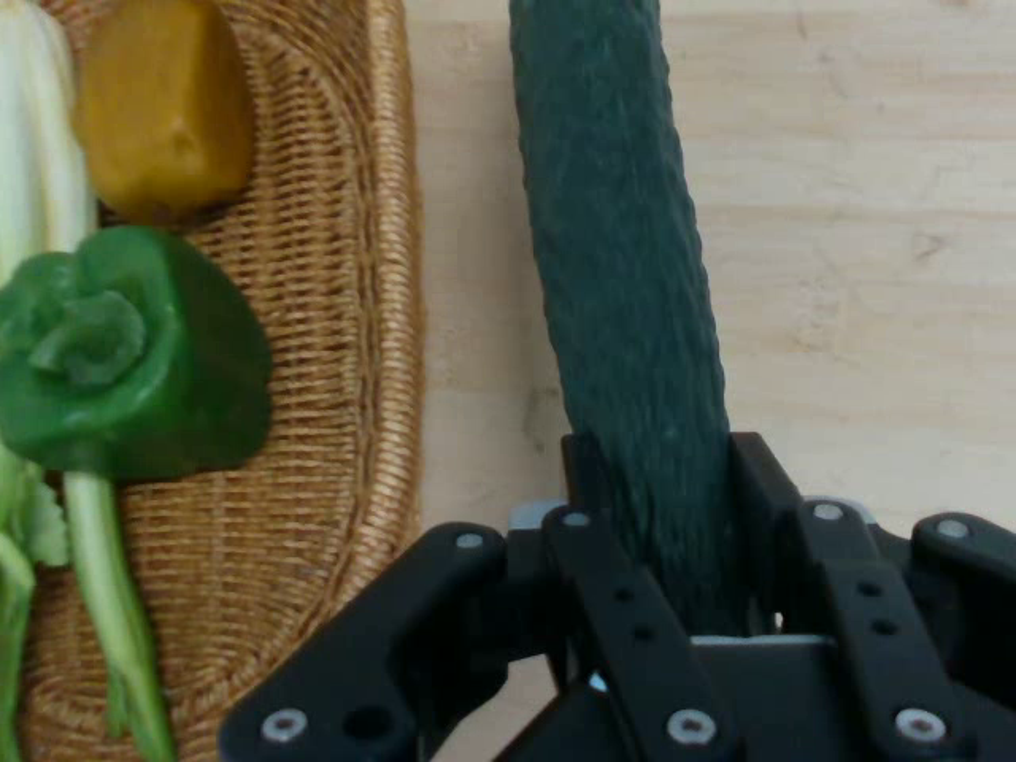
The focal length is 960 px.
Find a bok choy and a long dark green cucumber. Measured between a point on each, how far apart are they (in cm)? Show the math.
Bok choy: at (40, 159), depth ≈ 36.6 cm
Long dark green cucumber: at (619, 270), depth ≈ 19.4 cm
Gap across the image ≈ 20.8 cm
Depth gap = 36.6 − 19.4 = 17.2 cm
Straight-line distance = √(gap across the image² + depth gap²) = √(20.8² + 17.2²) = 27.0 cm
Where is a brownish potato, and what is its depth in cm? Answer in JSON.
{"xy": [161, 103], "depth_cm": 33.1}
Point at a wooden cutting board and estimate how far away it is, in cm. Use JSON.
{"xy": [858, 238], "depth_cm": 30.3}
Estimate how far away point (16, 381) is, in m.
0.275
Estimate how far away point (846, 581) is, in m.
0.121
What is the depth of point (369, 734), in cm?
10.5
